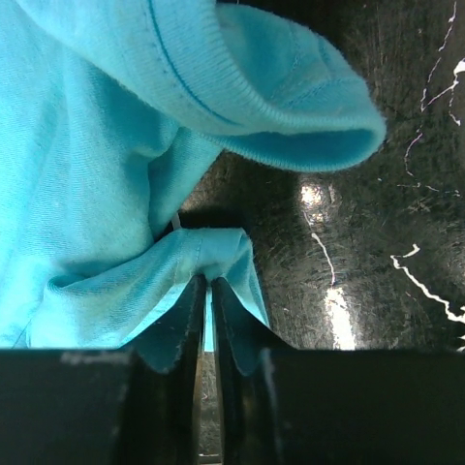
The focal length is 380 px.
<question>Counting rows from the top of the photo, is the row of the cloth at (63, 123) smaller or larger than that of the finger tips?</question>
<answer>smaller</answer>
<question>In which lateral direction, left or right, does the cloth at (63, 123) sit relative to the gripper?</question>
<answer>left</answer>
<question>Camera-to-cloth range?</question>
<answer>11.9 cm</answer>
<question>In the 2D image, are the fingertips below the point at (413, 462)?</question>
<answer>no</answer>
